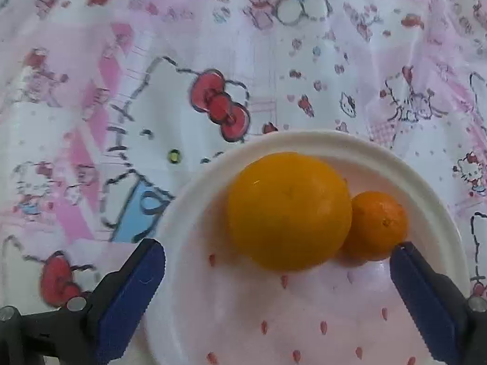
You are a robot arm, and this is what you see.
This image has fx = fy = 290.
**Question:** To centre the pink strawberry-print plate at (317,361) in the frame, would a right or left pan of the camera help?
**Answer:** right

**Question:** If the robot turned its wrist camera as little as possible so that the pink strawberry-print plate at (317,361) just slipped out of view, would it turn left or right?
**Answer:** left

